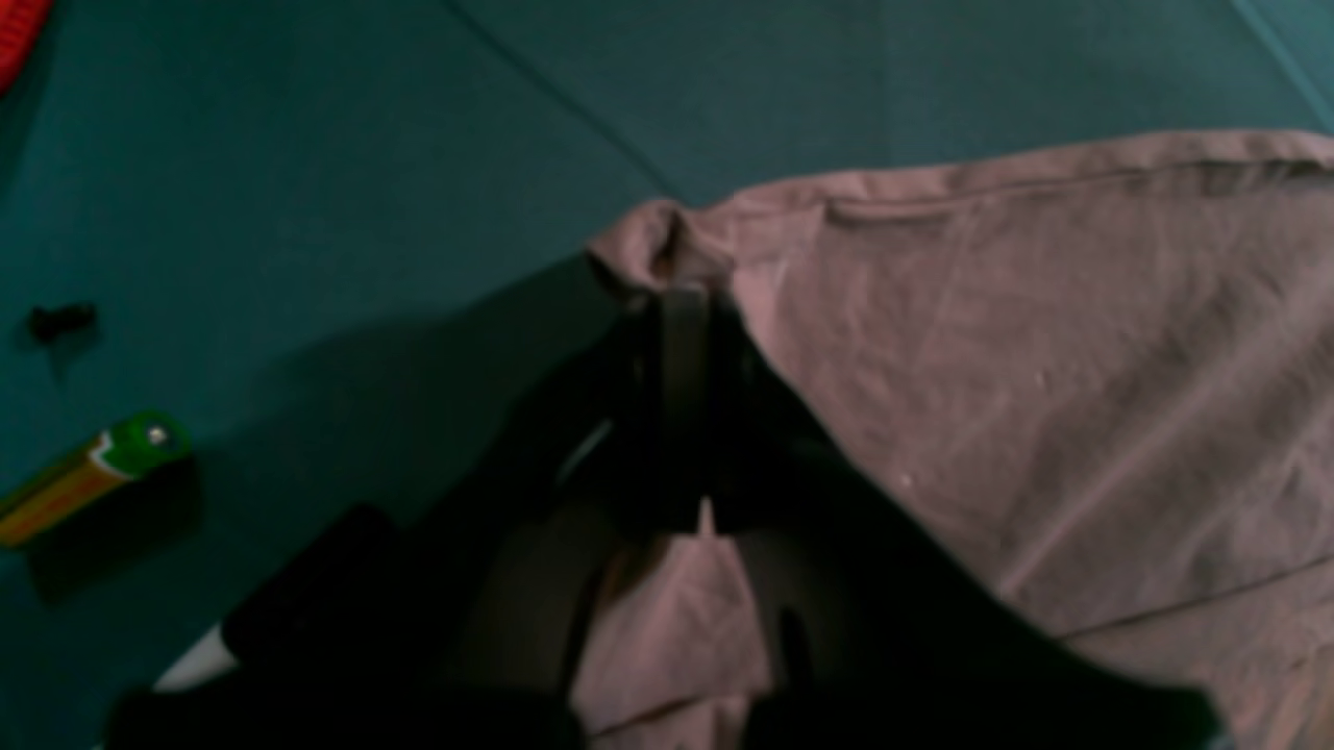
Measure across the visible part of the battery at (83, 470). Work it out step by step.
Actual size ~ 1.2 cm
Edges: (73, 451), (98, 498)
Size in pixels = sqrt((98 - 73)**2 + (498 - 451)**2) = 53 px
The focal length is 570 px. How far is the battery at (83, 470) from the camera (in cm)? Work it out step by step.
Distance from the camera = focal length * actual size / size in pixels = 570 * 1.2 / 53 = 12.9 cm
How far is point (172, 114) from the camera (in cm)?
13.6
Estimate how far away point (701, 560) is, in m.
0.152
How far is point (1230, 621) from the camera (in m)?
0.181
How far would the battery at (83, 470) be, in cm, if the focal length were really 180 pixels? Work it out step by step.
Distance from the camera = focal length * actual size / size in pixels = 180 * 1.2 / 53 = 4.1 cm
